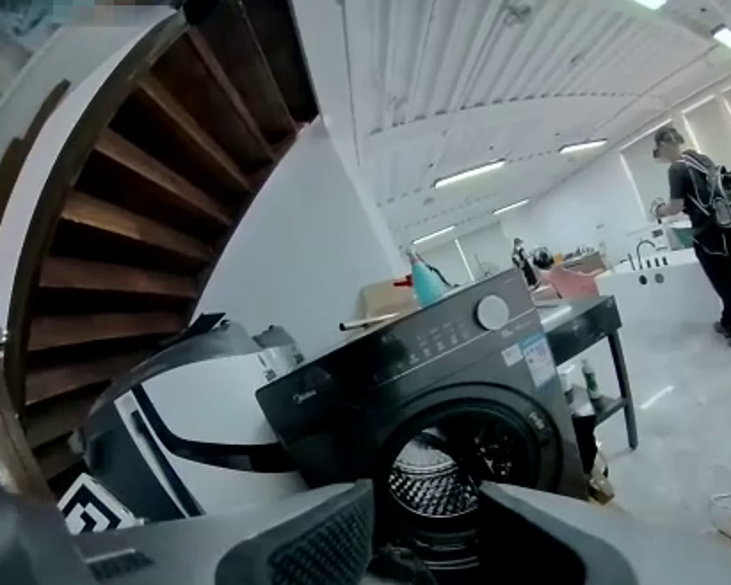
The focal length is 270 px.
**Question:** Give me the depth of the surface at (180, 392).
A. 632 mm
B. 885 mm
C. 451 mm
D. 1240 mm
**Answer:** A.

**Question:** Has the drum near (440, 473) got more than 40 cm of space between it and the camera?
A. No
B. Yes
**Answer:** B.

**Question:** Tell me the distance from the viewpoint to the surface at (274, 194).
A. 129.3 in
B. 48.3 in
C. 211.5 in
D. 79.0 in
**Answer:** D.

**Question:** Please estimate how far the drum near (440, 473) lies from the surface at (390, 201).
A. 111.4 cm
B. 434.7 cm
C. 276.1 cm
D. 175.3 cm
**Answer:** B.

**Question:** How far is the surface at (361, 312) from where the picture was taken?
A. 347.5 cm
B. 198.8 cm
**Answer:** B.

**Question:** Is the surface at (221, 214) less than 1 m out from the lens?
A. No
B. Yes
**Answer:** A.

